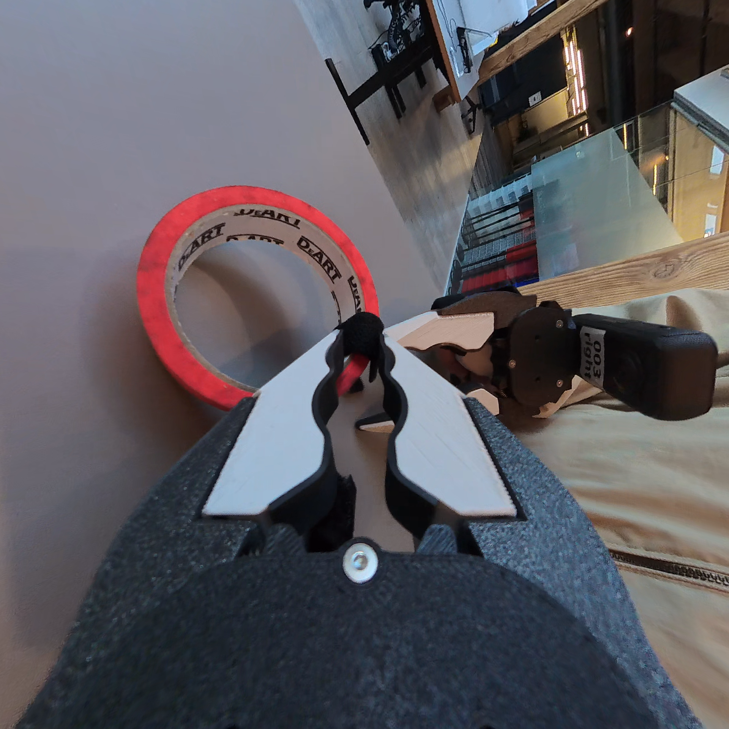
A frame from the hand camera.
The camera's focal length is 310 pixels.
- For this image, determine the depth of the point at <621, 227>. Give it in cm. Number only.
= 286.5
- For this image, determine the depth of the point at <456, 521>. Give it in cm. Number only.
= 6.3
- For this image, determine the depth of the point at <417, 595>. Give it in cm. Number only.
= 4.8
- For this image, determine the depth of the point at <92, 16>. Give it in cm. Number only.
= 12.5
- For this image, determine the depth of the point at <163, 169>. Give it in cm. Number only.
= 13.9
